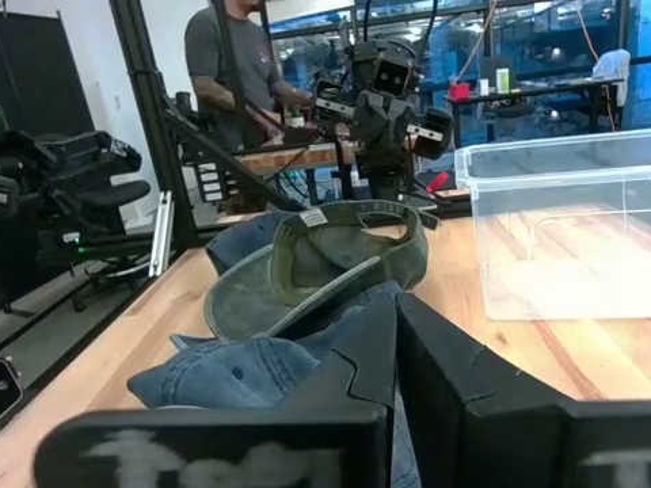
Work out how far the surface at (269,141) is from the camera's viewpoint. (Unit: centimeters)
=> 202.3 cm
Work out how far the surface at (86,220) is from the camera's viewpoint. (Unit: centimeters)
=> 88.9 cm
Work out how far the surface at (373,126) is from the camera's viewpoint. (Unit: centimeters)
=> 54.4 cm
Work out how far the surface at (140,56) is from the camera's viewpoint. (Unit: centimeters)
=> 69.7 cm
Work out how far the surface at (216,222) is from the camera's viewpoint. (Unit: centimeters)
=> 86.7 cm
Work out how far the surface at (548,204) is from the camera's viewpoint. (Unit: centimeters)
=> 35.5 cm
